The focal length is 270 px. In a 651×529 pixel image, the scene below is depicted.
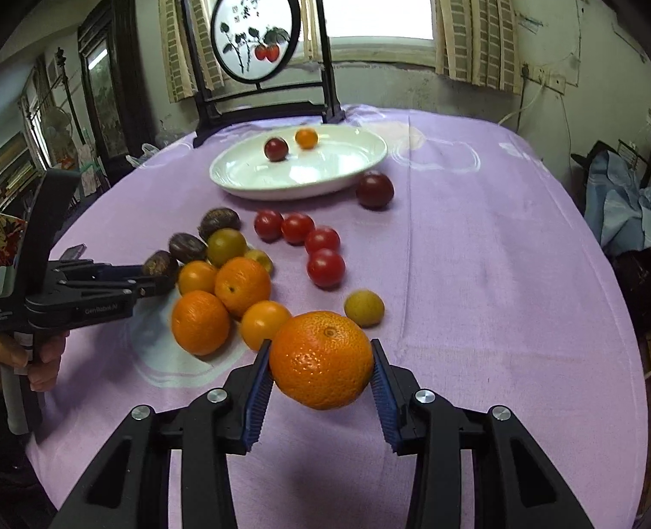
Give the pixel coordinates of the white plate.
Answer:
[342, 167]

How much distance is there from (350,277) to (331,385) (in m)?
0.138

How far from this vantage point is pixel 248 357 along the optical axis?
17.3 centimetres

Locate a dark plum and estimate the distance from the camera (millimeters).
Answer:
(276,148), 377 millimeters

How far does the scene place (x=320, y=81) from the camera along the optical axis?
45.9 centimetres

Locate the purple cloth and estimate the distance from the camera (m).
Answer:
[470,266], 0.209 m

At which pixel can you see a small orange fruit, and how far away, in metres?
(306,138), 0.404 metres

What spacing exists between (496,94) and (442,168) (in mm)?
895

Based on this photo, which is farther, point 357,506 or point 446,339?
point 446,339

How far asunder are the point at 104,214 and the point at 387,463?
57.8 centimetres

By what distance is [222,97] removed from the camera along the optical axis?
0.536m

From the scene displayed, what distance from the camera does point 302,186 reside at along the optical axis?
26.6 centimetres

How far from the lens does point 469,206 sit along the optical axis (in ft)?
0.886

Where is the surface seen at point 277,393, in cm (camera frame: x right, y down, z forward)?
(-3.0, 8.2, 15.2)

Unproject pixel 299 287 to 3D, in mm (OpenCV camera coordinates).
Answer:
(-21, 19, 216)

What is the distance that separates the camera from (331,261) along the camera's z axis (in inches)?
7.88

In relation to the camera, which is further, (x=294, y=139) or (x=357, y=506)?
(x=294, y=139)

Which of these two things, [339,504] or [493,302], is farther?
[493,302]

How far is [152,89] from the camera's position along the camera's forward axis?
3.682 feet

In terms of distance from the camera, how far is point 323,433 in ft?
0.431

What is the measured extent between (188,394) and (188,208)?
269 mm
